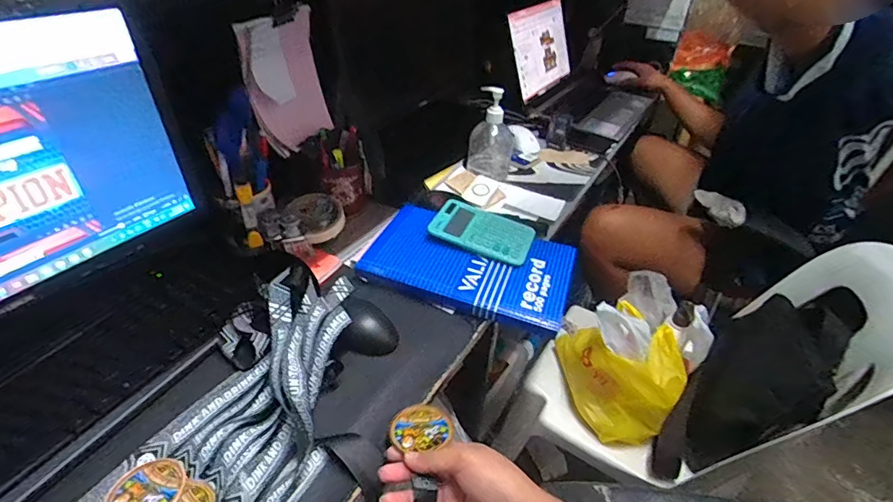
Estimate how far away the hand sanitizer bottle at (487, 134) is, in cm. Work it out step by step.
Edge pixels: (503, 88), (484, 176)
True size ≈ 17.2 cm
Size in the image = √((503 − 484)² + (176 − 88)²) = 90 px
Focal length ≈ 460 px
Depth = focal length × true size ÷ size in the image = 460 × 17.2 ÷ 90 = 87.9 cm
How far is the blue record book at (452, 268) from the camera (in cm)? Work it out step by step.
Edge pixels: (365, 252), (567, 303)
True size ≈ 30.2 cm
Size in the image = √((567 − 365)² + (303 − 252)²) = 208 px
Depth = focal length × true size ÷ size in the image = 460 × 30.2 ÷ 208 = 66.8 cm
